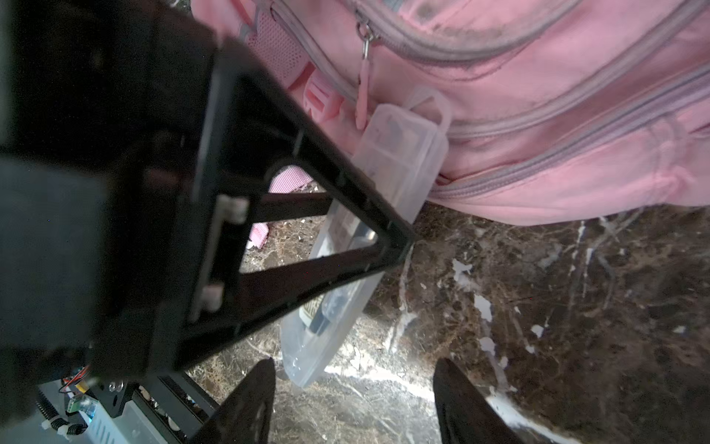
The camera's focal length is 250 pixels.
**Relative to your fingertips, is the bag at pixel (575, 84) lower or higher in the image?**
higher

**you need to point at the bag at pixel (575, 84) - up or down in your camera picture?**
up

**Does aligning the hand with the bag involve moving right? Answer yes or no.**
yes

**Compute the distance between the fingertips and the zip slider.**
13.9 centimeters

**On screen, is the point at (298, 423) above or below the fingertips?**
below

